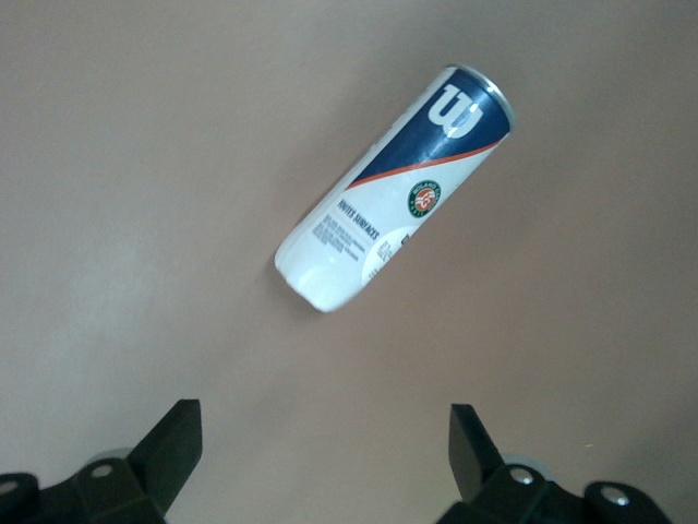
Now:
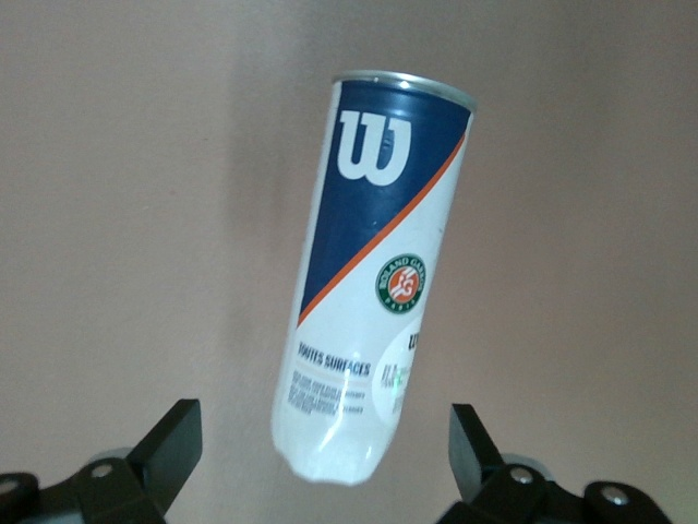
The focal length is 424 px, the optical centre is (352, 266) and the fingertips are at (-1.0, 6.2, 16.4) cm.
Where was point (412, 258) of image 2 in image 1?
[438, 187]
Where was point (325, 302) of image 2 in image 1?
[375, 182]
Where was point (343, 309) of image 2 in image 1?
[384, 192]
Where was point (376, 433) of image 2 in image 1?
[353, 281]
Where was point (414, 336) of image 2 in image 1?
[408, 237]
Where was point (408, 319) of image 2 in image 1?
[413, 222]
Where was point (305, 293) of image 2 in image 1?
[364, 171]
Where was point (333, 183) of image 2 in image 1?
[420, 119]
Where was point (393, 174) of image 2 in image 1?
[457, 134]
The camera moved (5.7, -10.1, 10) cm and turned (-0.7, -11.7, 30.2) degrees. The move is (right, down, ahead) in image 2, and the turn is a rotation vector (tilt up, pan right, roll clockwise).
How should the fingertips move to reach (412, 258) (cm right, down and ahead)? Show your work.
In image 1: (438, 187)
Lens distortion: small
With the camera's turn undone = (438, 187) rotated by (0.7, 11.7, -30.2) degrees = (472, 120)
Disparity in y = 120 - 258 = -138 px
Pixels from centre = 120 - 266 = -146 px
Depth = (focal length * move down - pixels from centre * move ahead) / disparity = (424 * (-10.1) - (-146) * 10) / (-138) = (-4282.4 - (-1460)) / (-138) = -2822.4 / (-138) = 20.5 cm
Right of the camera = (x - centre x) * depth / focal length = (412 - 352) * 20.5 / 424 = 2.9 cm
Down from the camera = (y - centre y) * depth / focal length = (258 - 266) * 20.5 / 424 = -0.4 cm
From the fingertips = (right, down, depth) - fingertips = (2.9, -0.4, 20.5) - (-1.0, 6.2, 16.4) = (3.9, -6.6, 4.1) cm
Would closing now pinch that exact spot? no
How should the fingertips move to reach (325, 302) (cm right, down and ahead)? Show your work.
In image 1: (375, 182)
Lens distortion: small
With the camera's turn undone = (375, 182) rotated by (0.7, 11.7, -30.2) degrees = (411, 152)
Disparity in y = 152 - 302 = -150 px
Pixels from centre = 152 - 266 = -114 px
Depth = (focal length * move down - pixels from centre * move ahead) / disparity = (424 * (-10.1) - (-114) * 10) / (-150) = (-4282.4 - (-1140)) / (-150) = -3142.4 / (-150) = 20.9 cm
Right of the camera = (x - centre x) * depth / focal length = (325 - 352) * 20.9 / 424 = -1.3 cm
Down from the camera = (y - centre y) * depth / focal length = (302 - 266) * 20.9 / 424 = 1.8 cm
From the fingertips = (right, down, depth) - fingertips = (-1.3, 1.8, 20.9) - (-1.0, 6.2, 16.4) = (-0.3, -4.4, 4.5) cm
Would closing now pinch that exact spot? no
